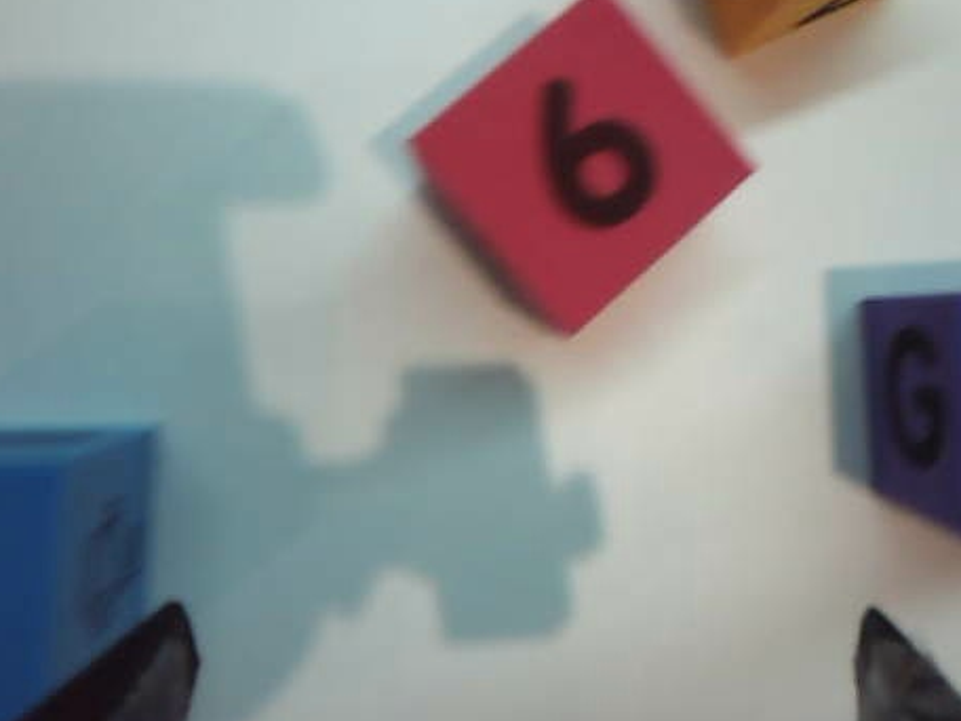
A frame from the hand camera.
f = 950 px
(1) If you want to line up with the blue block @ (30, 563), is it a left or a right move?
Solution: left
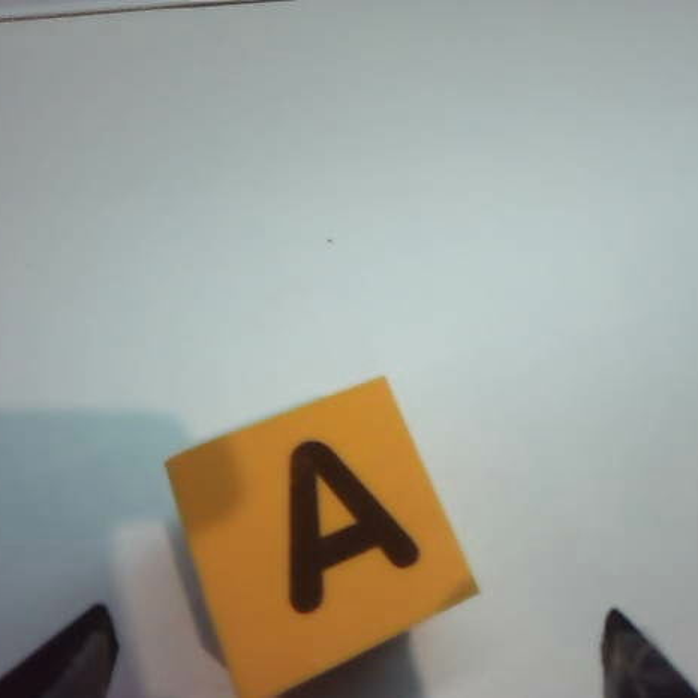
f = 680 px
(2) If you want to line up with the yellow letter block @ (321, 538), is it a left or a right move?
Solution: left
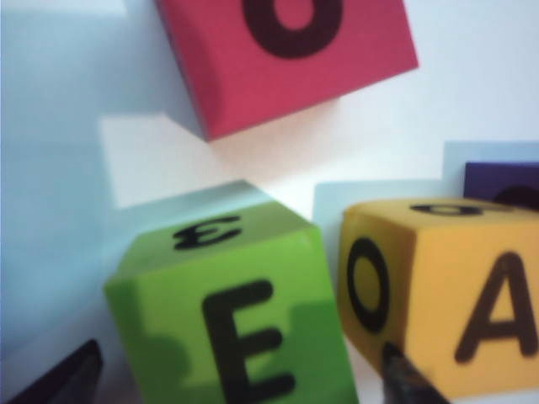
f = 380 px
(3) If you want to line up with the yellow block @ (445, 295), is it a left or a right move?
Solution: right
